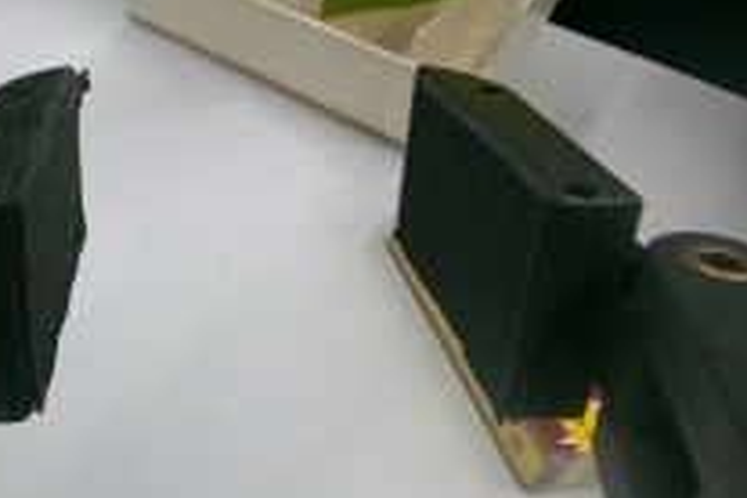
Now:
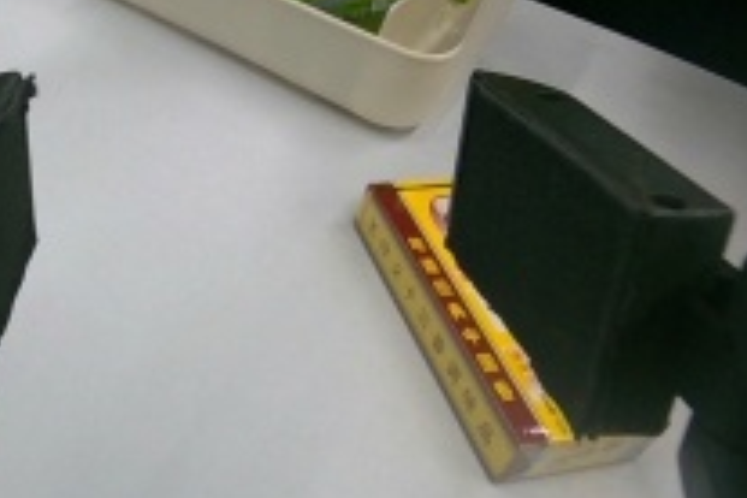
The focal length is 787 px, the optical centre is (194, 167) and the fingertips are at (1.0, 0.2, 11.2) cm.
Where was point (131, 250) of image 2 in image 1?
[174, 267]
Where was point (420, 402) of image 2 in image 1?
[450, 411]
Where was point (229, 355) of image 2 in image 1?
[267, 366]
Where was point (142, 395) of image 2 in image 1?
[186, 402]
